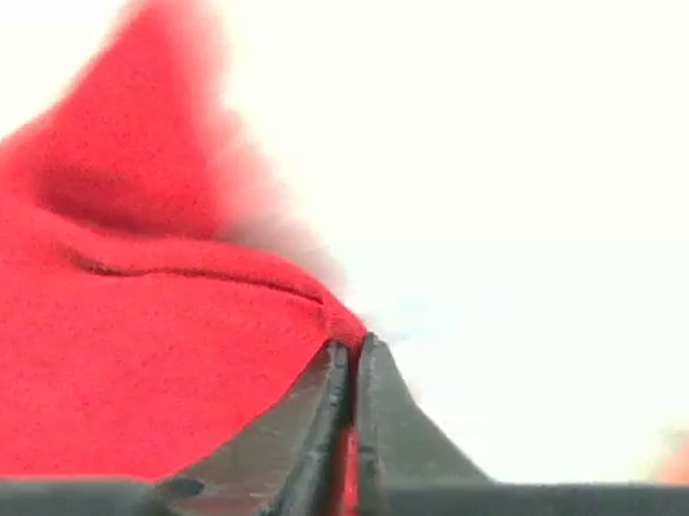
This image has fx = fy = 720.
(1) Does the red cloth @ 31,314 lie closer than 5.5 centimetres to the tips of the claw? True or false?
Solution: False
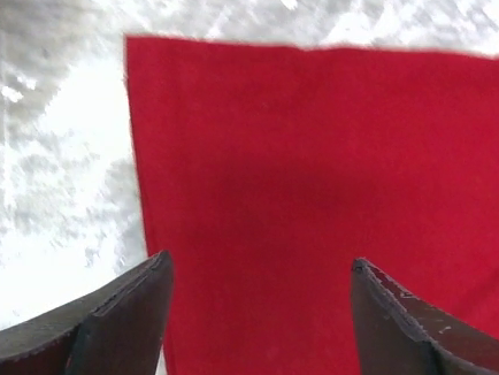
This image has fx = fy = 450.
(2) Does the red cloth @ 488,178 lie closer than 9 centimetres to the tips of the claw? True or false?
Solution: False
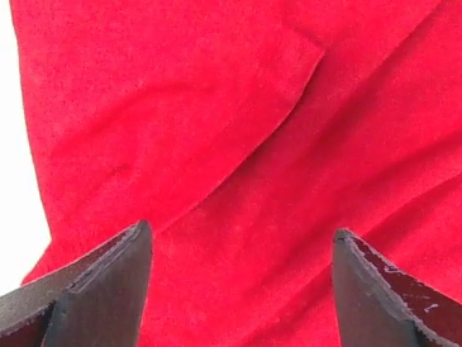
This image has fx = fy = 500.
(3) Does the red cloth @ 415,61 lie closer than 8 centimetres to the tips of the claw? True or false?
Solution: False
